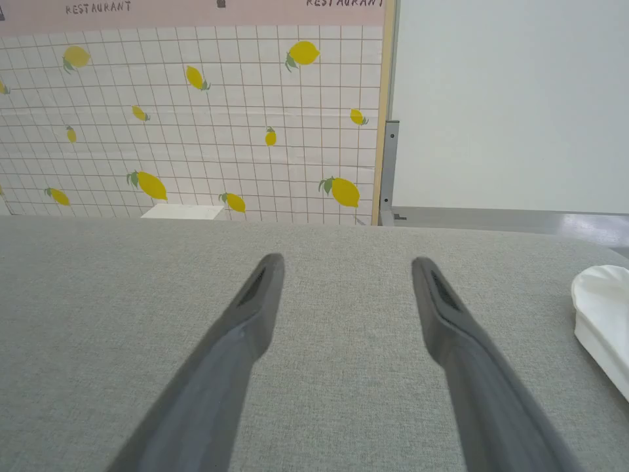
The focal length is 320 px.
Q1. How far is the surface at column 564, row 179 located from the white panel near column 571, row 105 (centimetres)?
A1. I'd say 23.5cm.

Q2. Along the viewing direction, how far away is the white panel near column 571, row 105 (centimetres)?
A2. That's 87.4cm.

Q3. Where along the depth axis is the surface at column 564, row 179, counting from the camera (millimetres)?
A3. 981mm from the camera.

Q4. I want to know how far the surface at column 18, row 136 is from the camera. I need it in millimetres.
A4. It's about 992mm away.

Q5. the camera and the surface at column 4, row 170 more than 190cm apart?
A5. no

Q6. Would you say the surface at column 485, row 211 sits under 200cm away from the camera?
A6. yes

